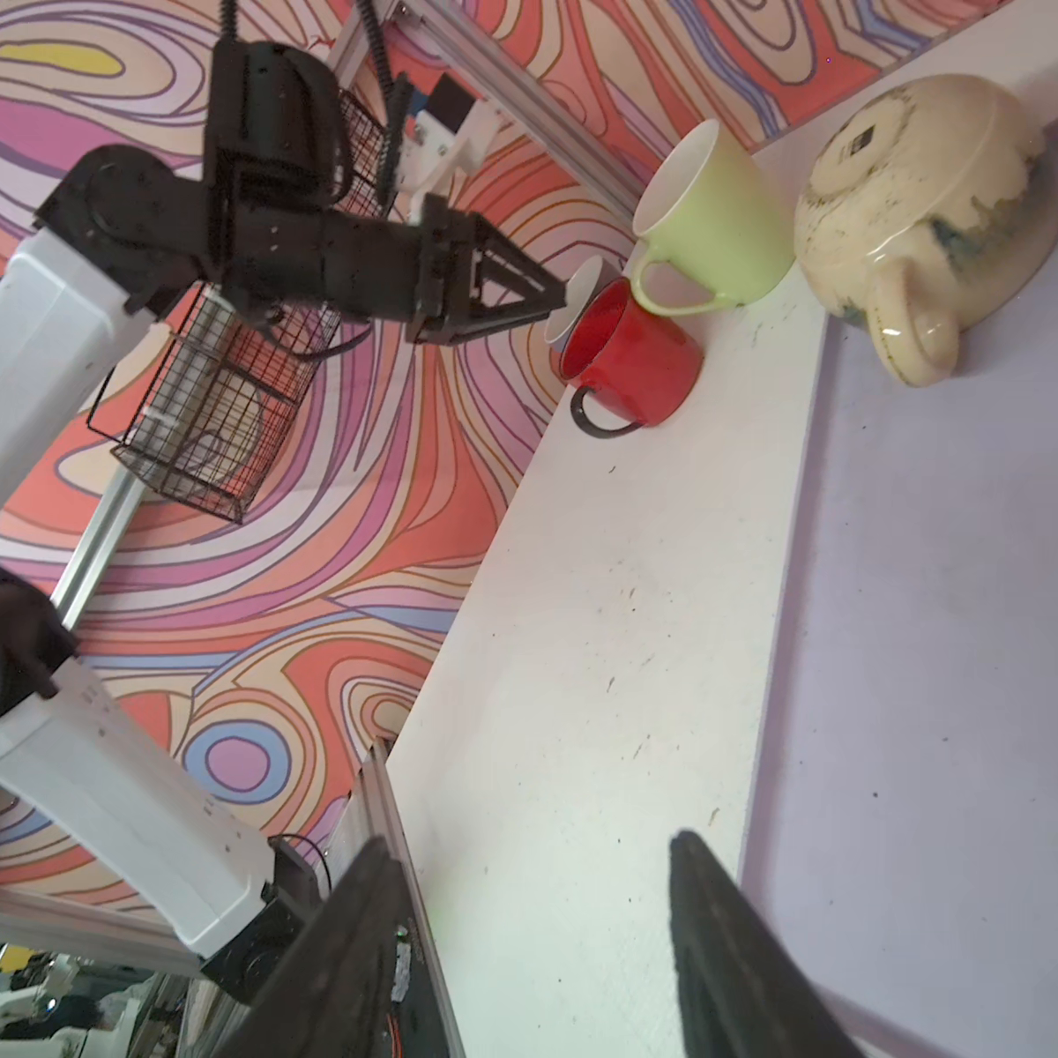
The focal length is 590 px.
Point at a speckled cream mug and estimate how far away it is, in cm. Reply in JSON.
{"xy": [927, 211], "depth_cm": 24.8}
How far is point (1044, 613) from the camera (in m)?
0.212
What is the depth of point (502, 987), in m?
0.370
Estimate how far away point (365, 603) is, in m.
0.734
